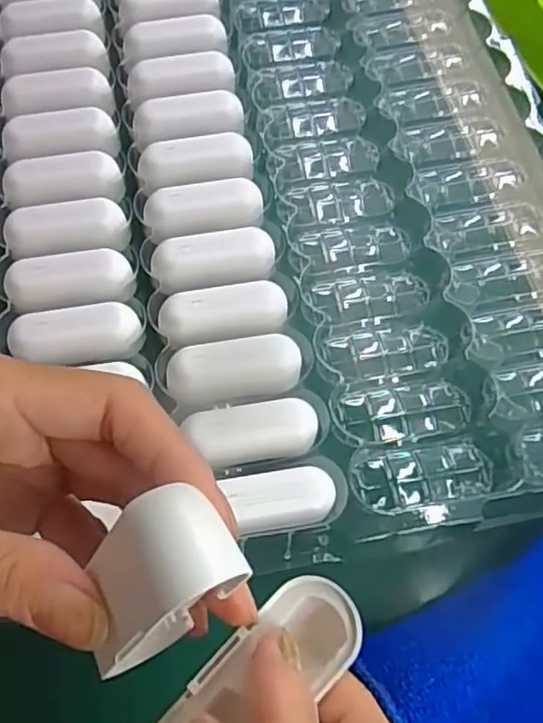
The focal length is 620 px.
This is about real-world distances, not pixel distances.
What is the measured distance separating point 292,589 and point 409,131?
29.3cm

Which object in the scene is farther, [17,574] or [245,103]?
[245,103]

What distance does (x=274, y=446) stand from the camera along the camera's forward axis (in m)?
0.28

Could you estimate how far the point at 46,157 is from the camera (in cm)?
31.9

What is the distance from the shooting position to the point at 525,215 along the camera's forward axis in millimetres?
355

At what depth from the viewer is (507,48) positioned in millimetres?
372

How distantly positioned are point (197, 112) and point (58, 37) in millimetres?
104

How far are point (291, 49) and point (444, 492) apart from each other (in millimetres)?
287

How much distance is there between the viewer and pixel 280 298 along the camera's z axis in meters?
0.30

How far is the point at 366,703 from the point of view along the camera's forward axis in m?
0.16

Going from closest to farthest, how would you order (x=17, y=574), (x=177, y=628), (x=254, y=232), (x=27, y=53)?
(x=17, y=574) < (x=177, y=628) < (x=254, y=232) < (x=27, y=53)

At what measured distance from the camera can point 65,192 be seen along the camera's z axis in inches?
12.35

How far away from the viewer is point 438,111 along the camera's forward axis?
0.38 meters

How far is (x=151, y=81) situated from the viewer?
1.123 ft

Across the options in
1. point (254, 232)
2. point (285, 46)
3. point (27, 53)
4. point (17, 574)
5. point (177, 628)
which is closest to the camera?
point (17, 574)

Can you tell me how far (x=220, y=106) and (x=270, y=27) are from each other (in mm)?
99

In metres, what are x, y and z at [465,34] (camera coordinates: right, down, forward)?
(0.121, -0.210, 0.396)

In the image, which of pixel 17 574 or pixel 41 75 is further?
pixel 41 75

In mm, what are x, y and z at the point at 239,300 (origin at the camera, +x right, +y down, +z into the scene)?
(-17, -31, 299)

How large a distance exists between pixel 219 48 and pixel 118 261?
0.504ft

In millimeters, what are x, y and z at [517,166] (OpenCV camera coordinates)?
(138, -114, 367)

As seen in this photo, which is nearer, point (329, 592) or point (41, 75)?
point (329, 592)

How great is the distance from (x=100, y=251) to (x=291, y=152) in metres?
0.13
